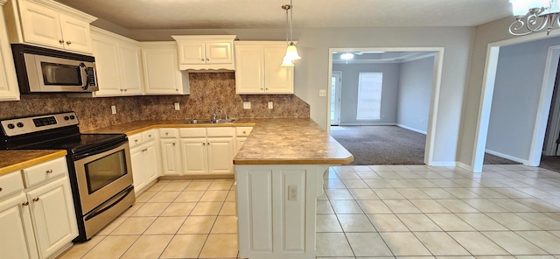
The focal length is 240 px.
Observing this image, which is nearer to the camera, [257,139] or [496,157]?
[257,139]

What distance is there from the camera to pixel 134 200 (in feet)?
9.03

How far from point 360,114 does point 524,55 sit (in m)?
4.89

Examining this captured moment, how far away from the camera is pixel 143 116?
3.92m

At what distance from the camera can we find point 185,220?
96.4 inches

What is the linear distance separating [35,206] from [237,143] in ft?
6.98

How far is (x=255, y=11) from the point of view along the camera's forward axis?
116 inches

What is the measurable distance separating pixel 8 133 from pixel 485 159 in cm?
662

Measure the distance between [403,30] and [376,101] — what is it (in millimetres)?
5278

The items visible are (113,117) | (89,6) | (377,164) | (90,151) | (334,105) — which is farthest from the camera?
(334,105)

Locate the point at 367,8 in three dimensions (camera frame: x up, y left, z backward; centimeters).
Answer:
(145, -105, -287)

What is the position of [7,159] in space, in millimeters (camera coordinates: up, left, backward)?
(-206, 1864, -1641)

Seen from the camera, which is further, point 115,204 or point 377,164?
point 377,164

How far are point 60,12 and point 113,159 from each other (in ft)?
4.66

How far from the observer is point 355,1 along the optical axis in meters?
2.65

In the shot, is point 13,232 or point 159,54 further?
point 159,54

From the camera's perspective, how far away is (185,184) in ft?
11.3

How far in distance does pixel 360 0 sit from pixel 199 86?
2.60 meters

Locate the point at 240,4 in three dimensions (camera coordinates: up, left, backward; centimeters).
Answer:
(140, 45, -270)

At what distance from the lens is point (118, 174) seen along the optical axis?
8.19 feet

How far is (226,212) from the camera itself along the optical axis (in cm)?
260

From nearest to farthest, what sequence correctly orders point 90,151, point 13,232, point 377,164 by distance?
point 13,232, point 90,151, point 377,164

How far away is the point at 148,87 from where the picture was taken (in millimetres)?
3539
